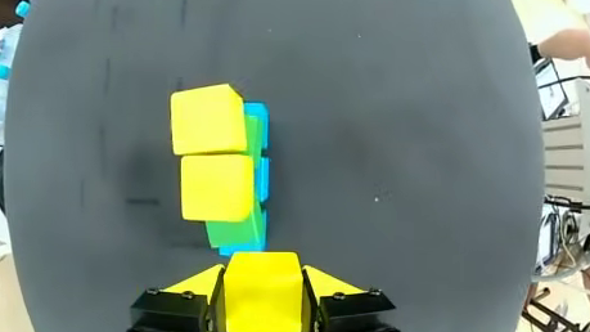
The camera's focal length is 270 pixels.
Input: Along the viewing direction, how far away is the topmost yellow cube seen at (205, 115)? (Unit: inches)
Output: Somewhere near 4.9 inches.
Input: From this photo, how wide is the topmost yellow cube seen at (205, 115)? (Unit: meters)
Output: The topmost yellow cube seen at (205, 115): about 0.036 meters.
